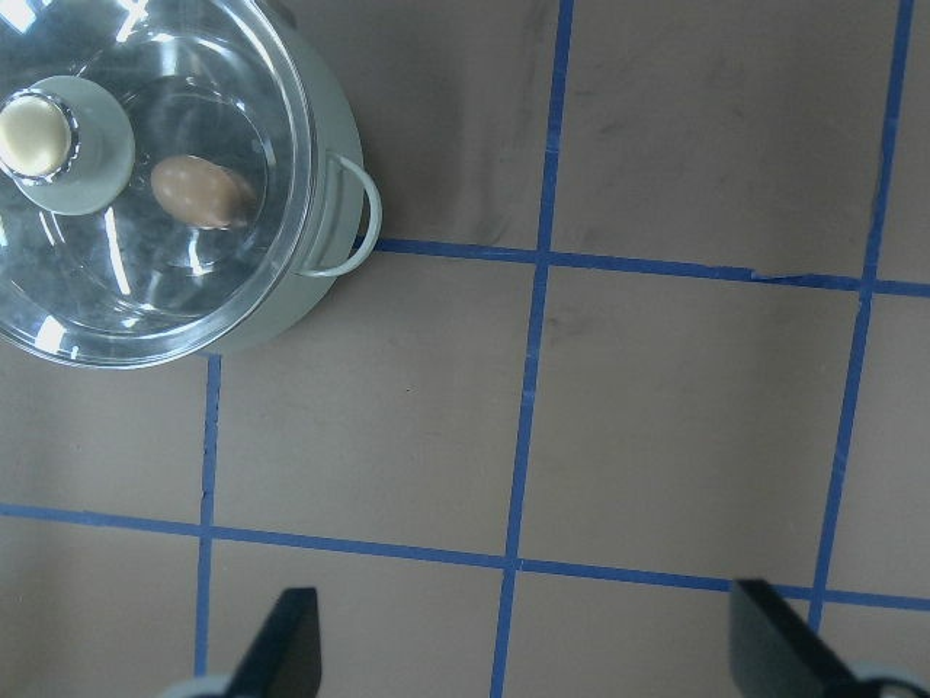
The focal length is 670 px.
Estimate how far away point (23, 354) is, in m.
0.529
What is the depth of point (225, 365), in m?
0.520
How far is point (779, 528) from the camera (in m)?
0.511
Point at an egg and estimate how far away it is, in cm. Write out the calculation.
Pixel: (205, 195)
Opposite edges: (192, 224), (212, 163)
Apparent size = sqrt((212 - 192)**2 + (224 - 163)**2) = 64 px
Physical size ~ 4.0 cm
Depth = focal length * physical size / apparent size = 670 * 4.0 / 64 = 41.9 cm
